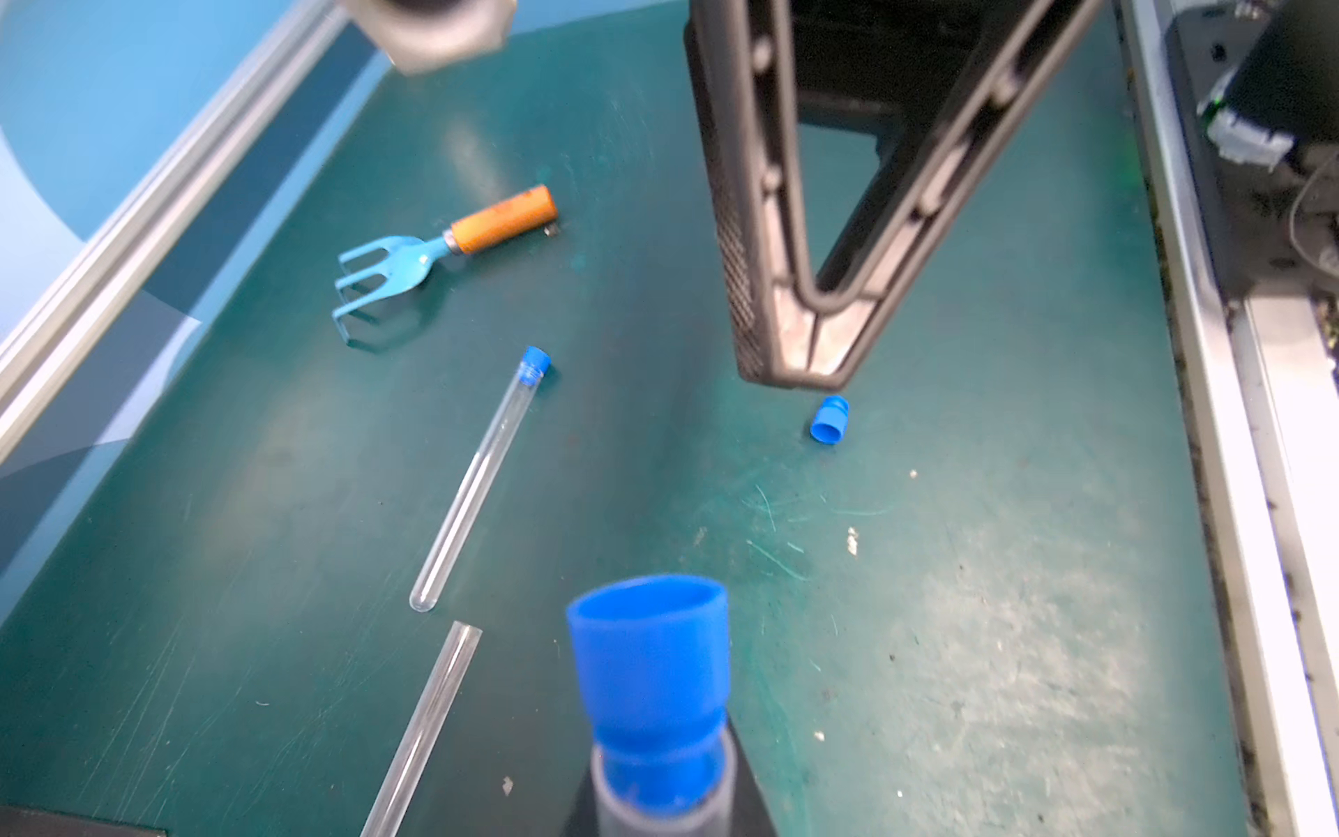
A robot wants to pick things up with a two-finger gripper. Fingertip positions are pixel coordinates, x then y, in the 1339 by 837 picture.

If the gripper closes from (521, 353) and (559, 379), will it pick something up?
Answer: Yes

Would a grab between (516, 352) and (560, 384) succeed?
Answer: Yes

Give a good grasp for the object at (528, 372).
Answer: [[523, 345], [551, 398]]

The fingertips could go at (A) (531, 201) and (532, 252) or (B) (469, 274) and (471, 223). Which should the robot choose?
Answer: B

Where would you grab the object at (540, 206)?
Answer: [[347, 321], [448, 273]]

